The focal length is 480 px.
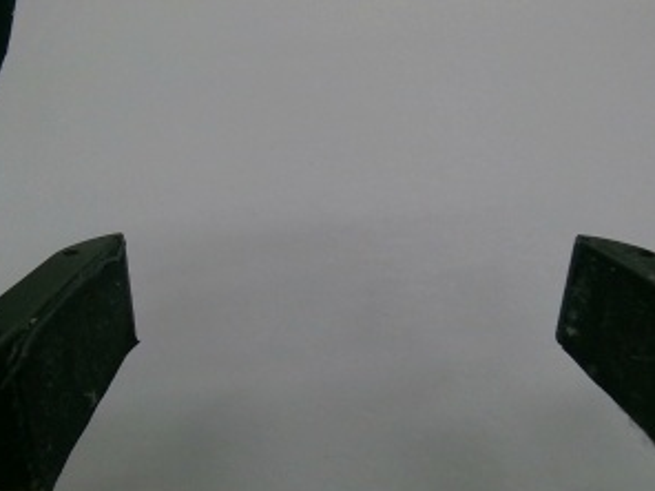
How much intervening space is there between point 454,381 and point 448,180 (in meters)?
0.085

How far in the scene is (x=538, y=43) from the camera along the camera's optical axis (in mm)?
261

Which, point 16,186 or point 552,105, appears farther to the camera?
point 552,105

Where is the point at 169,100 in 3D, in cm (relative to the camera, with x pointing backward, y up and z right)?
(-22.4, 6.9, -7.6)

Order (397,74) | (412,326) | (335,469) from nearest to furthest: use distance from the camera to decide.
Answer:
(335,469) → (412,326) → (397,74)

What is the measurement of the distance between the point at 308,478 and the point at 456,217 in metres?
0.108

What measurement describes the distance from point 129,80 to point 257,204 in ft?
0.353

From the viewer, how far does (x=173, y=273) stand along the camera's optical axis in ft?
0.547

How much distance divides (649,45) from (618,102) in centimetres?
5.7

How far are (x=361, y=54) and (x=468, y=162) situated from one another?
0.295 feet

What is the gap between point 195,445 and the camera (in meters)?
0.132

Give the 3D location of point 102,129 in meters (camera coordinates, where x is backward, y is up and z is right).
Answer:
(-0.211, 0.053, -0.102)

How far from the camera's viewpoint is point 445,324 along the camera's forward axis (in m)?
0.159

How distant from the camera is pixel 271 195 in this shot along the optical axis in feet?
0.624

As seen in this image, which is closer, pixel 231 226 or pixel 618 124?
pixel 231 226

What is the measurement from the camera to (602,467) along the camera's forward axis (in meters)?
0.134

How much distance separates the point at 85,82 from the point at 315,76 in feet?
0.378

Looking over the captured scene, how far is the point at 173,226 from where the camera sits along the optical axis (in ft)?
0.587

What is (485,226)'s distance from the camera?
184mm

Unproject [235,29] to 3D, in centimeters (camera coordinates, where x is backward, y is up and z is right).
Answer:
(-26.2, 12.0, -5.1)

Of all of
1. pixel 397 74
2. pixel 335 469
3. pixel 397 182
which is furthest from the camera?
pixel 397 74

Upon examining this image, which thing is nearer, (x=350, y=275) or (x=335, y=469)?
(x=335, y=469)

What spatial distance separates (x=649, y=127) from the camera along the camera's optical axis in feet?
0.726
